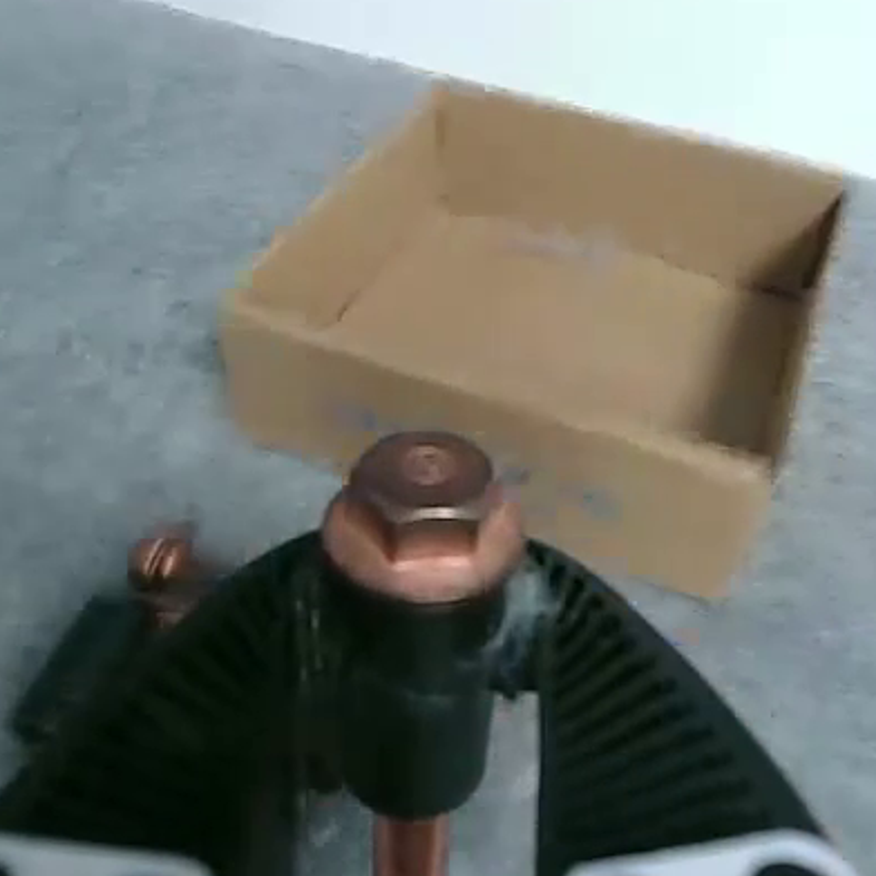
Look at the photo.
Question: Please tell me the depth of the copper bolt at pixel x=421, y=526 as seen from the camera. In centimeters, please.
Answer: 10.0cm.

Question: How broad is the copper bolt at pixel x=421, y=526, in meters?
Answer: 0.019m.

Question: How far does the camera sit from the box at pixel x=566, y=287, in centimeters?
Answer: 37.2cm.

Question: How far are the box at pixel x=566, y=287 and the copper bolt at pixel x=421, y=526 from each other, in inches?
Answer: 10.9in.

